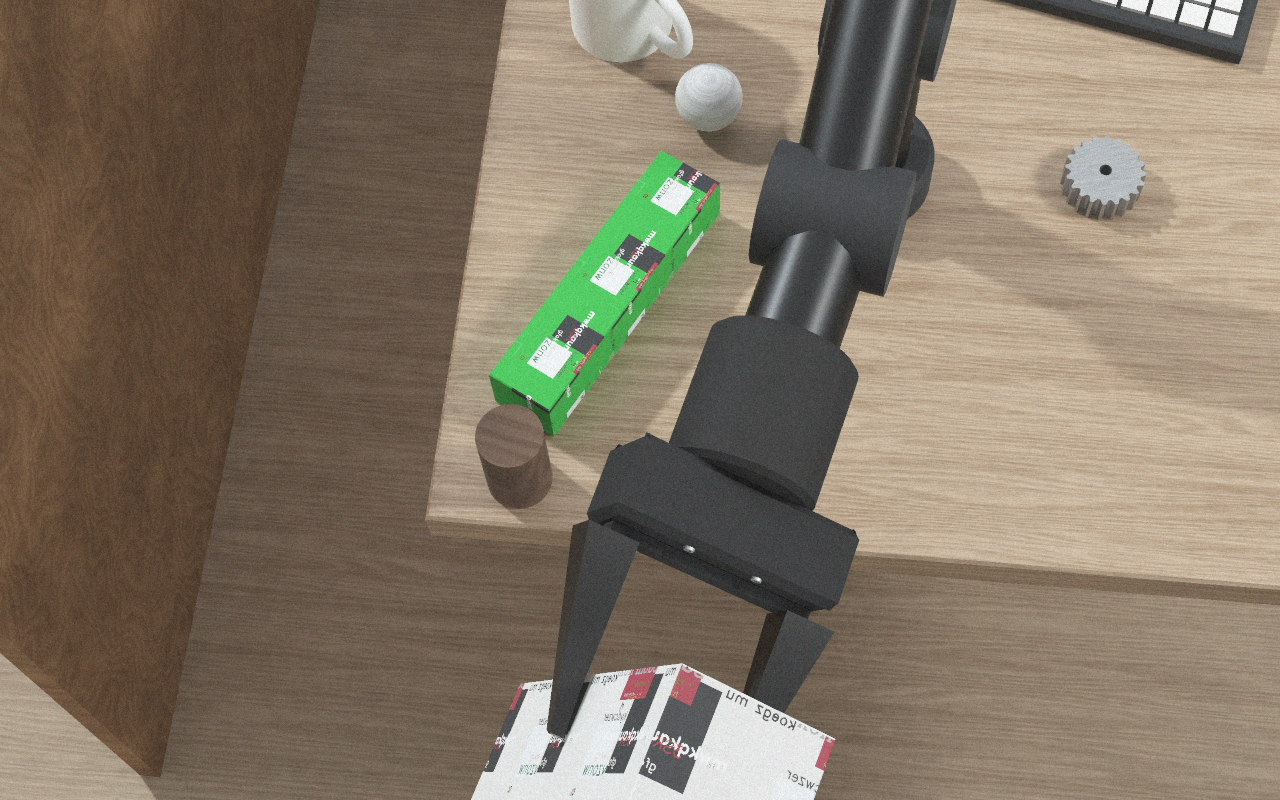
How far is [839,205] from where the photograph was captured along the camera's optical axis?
0.882m

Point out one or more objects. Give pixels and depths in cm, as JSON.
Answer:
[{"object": "cylinder", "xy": [514, 456], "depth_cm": 108.6}, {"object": "box", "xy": [607, 291], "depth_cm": 115.6}]

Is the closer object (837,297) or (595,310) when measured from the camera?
(837,297)

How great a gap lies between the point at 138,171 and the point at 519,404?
0.642 metres

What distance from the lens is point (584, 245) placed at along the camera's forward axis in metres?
1.214

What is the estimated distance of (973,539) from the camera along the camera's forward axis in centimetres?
112.3

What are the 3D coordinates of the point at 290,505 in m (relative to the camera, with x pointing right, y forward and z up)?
(-0.351, 1.945, -0.106)

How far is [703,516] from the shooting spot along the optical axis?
2.752ft

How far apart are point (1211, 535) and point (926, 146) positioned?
0.290 m

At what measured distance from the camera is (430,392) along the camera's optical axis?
6.532ft

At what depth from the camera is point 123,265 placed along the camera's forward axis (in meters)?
1.627

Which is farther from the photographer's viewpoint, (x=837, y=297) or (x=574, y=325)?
(x=574, y=325)

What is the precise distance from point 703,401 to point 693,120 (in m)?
0.405

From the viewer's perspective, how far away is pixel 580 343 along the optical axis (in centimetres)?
114.3

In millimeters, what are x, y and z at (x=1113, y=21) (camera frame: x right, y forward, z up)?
(307, 1254, 245)

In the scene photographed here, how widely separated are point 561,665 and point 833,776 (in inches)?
40.97

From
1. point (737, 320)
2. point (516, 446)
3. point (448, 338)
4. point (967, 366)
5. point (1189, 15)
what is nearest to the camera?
point (737, 320)

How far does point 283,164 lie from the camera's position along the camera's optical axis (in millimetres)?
2102
